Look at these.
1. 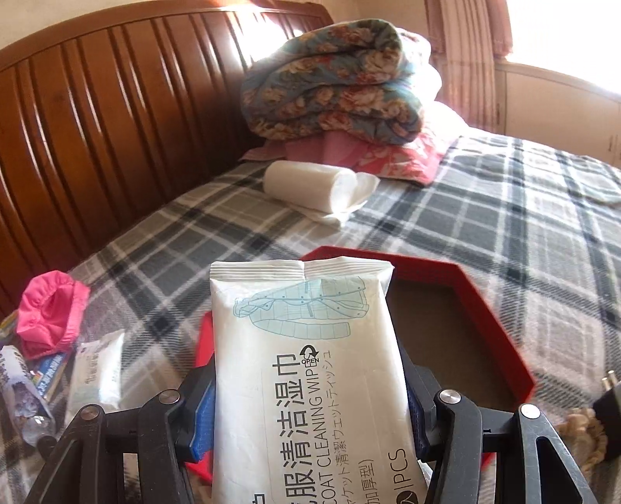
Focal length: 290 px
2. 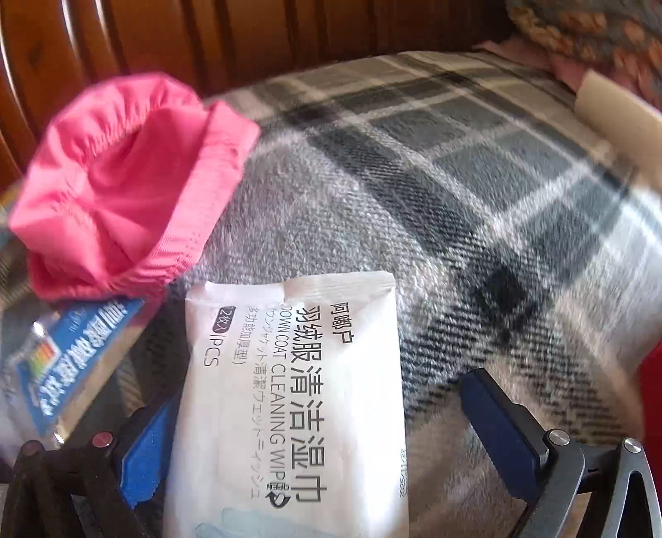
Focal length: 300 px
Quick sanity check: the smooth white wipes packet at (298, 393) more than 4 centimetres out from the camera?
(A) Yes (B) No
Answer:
A
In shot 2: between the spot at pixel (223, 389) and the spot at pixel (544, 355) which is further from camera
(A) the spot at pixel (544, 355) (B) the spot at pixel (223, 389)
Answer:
A
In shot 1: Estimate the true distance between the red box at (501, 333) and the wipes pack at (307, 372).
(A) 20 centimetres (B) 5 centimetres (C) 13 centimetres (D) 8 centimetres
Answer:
A
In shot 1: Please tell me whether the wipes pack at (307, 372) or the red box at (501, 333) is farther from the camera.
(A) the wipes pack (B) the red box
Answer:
B
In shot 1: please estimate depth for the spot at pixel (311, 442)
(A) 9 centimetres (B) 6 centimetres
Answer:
B
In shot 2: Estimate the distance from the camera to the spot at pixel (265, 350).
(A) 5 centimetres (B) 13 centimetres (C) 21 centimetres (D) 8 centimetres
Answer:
D
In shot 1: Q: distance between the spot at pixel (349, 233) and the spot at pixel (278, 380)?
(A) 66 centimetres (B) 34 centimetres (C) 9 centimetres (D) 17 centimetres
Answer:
B
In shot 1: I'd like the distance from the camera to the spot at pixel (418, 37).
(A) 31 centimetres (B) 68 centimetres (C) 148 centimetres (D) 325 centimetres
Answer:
B
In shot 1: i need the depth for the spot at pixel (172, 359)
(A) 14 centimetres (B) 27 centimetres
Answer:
B
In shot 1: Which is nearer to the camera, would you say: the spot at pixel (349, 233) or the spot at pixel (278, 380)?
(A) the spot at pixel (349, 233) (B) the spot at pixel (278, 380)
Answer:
B
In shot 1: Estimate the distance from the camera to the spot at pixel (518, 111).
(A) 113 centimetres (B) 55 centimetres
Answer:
A
